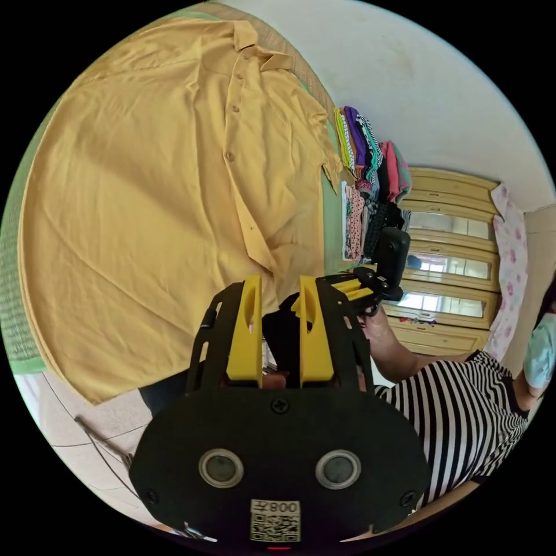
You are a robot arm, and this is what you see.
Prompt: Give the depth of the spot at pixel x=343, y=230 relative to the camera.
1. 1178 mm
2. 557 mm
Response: 2

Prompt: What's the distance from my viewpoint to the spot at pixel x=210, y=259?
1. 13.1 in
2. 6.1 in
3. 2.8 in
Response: 2

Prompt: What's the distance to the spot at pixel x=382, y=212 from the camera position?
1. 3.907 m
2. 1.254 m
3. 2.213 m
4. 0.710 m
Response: 4

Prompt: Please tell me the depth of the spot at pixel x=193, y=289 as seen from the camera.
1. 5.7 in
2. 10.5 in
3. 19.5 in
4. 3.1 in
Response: 1

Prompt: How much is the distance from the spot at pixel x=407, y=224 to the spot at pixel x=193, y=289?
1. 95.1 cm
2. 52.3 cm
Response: 1

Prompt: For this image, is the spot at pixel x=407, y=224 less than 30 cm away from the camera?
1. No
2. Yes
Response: 1

